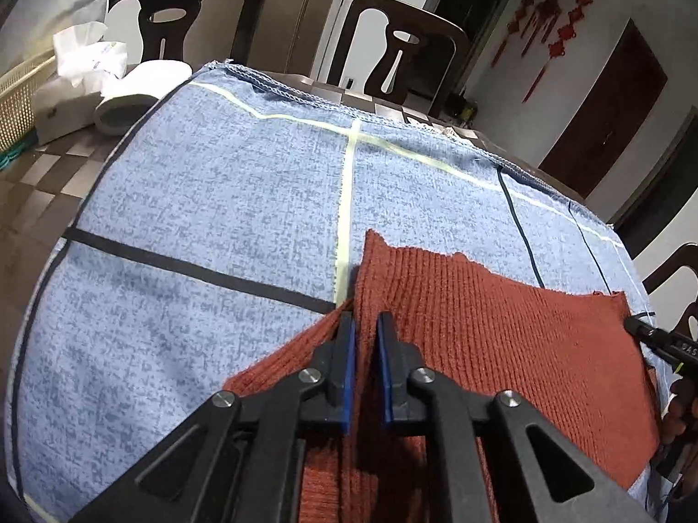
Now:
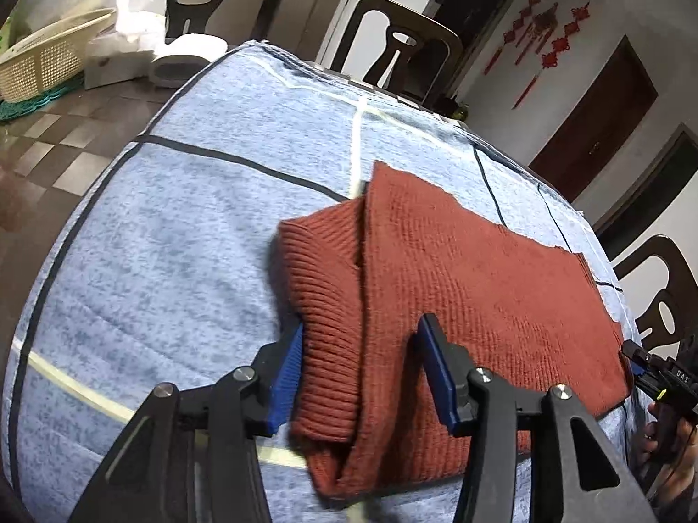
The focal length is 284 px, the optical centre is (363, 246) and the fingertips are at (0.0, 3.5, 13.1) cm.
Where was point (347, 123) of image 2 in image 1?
[335, 163]
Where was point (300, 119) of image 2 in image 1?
[268, 169]
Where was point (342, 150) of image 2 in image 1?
[325, 214]
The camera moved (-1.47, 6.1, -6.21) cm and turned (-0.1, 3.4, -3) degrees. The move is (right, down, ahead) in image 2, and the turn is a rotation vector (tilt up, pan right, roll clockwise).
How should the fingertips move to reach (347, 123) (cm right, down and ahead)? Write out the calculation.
Same point in image 1: (335, 163)
Lens distortion: too large to triangulate
Depth by eye ~ 26.8 cm
Right of the camera ~ -1.6 cm
Down from the camera ~ -12.5 cm
Offset = (right, down, depth) - fingertips = (-1.6, -12.5, 26.8) - (0.0, 3.5, 13.1) = (-1.6, -16.0, 13.7) cm
If I closed now, would that point be between the fingertips? no
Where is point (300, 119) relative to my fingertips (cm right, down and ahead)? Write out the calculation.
Same point in image 1: (268, 169)
Lens distortion: small
Corrected for the turn = (268, 169) rotated by (0.1, -3.4, 3) degrees = (253, 161)
Disparity in x = 253 - 300 = -47 px
Pixels from centre = 253 - 363 = -110 px
Depth = (focal length * move right - pixels from centre * move ahead) / disparity = (284 * (-1.47) - (-110) * (-6.21)) / (-47) = (-417.48 - 683.1) / (-47) = -1100.58 / (-47) = 23.4 cm
Right of the camera ~ -5.7 cm
Down from the camera ~ -11.5 cm
Offset = (right, down, depth) - fingertips = (-5.7, -11.5, 23.4) - (0.0, 3.5, 13.1) = (-5.7, -15.0, 10.3) cm
If I closed now, would that point be between the fingertips? no
